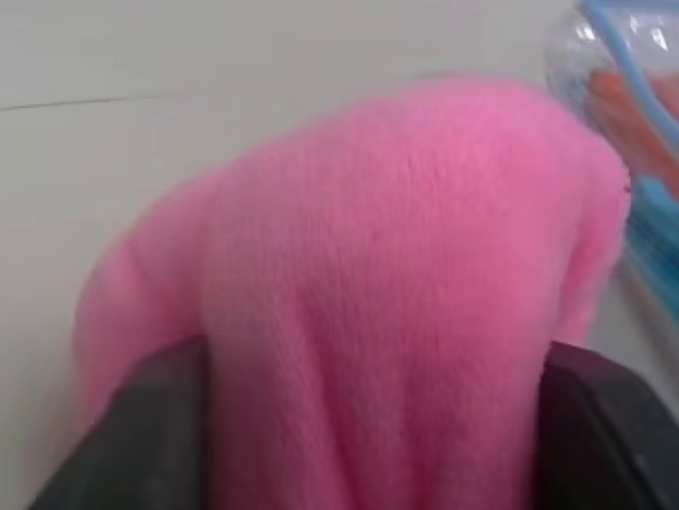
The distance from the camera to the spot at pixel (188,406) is 0.072m.
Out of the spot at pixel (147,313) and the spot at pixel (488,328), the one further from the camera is the spot at pixel (147,313).
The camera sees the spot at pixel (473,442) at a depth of 0.075m.
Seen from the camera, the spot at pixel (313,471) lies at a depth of 0.076m.
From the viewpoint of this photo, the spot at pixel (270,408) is 0.077m away.
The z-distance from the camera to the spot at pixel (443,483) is 0.075m.
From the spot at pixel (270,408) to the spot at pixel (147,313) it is 0.036m.
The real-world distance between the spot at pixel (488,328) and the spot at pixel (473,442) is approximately 0.012m.
